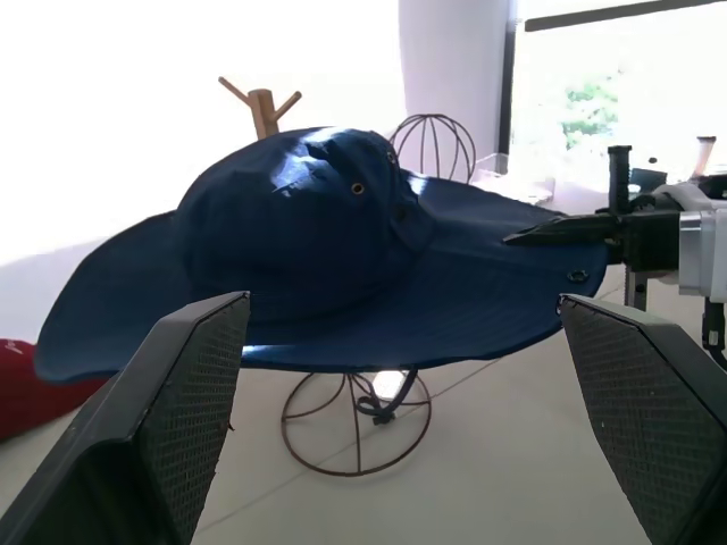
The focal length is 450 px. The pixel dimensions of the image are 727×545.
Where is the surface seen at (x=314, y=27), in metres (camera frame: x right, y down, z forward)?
(-0.092, -0.471, 0.839)

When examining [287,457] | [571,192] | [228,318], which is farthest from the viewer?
[571,192]

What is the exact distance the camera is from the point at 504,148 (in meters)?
1.21

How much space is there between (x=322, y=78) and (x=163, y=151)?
33.7 centimetres

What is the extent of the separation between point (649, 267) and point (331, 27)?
77.5 centimetres

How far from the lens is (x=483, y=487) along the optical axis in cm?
37.9

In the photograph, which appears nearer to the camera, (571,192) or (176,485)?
(176,485)

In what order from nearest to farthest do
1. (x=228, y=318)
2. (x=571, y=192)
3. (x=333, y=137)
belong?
(x=228, y=318) → (x=333, y=137) → (x=571, y=192)

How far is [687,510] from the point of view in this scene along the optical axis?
6.2cm

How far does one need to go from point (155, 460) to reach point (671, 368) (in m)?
0.08

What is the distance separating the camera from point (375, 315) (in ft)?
0.87

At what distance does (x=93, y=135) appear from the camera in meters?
0.72

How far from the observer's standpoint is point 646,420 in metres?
0.07

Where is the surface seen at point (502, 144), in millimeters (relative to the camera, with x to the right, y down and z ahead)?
(382, -357, 1211)

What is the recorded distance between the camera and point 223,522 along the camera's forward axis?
14.88 inches

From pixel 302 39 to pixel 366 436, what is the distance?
2.413ft

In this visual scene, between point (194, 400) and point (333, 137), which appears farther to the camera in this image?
point (333, 137)

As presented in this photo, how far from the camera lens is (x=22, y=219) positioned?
70.4 centimetres

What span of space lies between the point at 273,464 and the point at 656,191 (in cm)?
40.3

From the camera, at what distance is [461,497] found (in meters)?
0.37

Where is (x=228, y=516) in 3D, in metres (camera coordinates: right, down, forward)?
(-0.116, 0.209, 0.383)

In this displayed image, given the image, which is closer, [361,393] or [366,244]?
[366,244]

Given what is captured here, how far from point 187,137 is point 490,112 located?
0.76 meters
